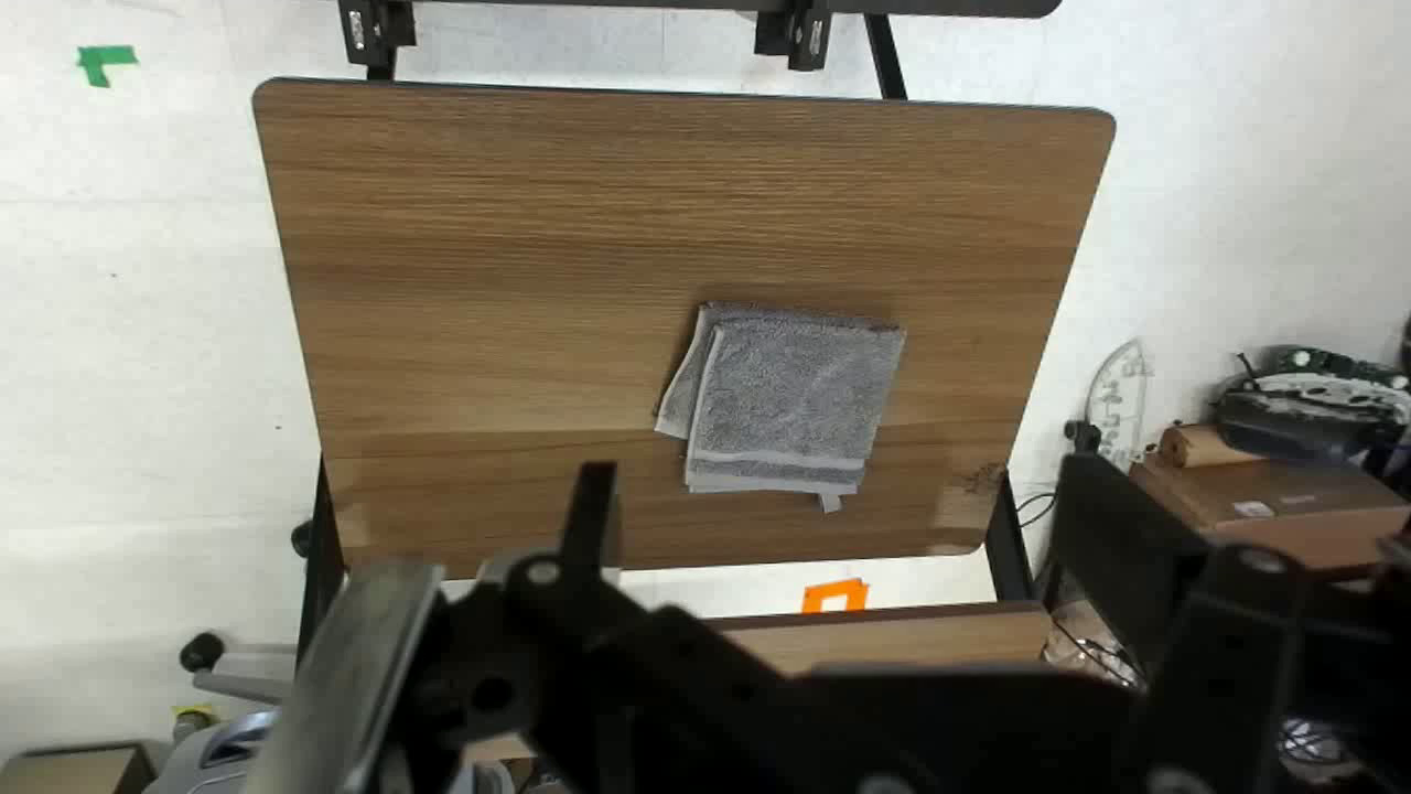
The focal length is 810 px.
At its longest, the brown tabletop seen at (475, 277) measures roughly 64cm.
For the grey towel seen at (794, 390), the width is 20cm.
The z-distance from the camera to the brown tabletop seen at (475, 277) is 63cm.
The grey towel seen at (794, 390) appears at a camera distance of 72cm.
